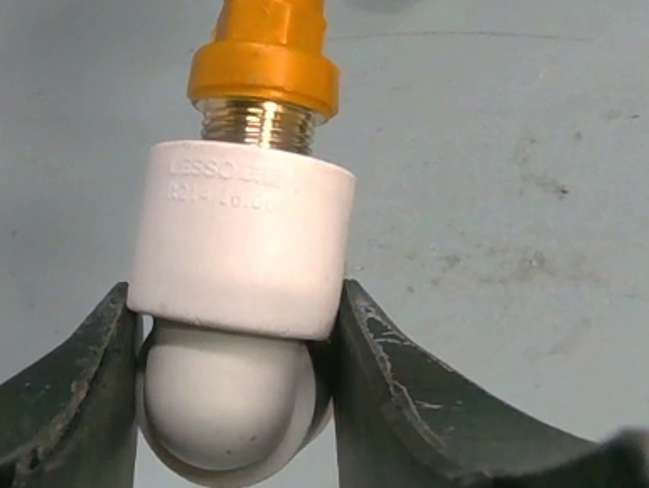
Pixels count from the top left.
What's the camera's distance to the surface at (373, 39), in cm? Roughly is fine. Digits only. 40
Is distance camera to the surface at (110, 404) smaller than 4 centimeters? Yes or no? no
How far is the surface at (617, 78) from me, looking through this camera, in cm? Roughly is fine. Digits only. 34
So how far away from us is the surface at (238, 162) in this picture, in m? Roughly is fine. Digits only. 0.12
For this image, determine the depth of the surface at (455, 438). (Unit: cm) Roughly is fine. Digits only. 7
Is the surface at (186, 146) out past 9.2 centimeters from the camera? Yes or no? yes
